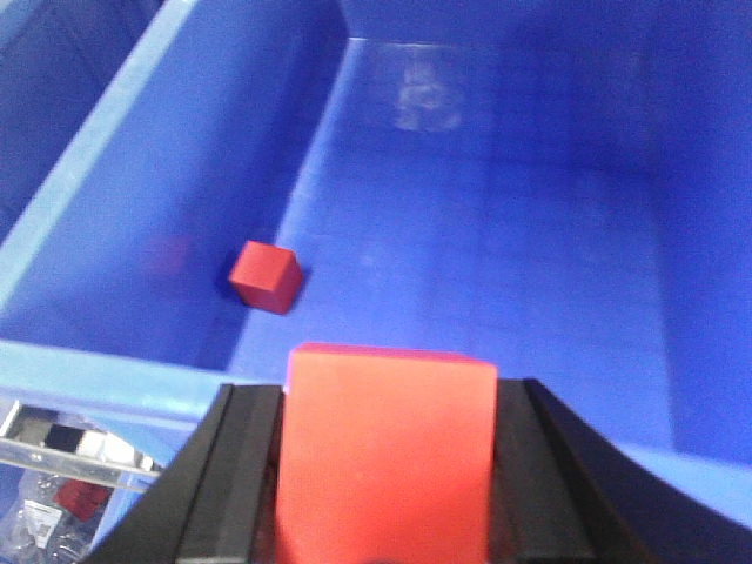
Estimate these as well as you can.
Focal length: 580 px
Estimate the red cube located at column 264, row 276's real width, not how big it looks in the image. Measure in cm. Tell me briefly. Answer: It's about 5.0 cm across.
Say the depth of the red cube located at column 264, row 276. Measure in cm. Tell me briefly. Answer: 40.3 cm from the camera.
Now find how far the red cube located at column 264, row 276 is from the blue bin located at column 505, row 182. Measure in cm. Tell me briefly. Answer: It's about 21.5 cm.
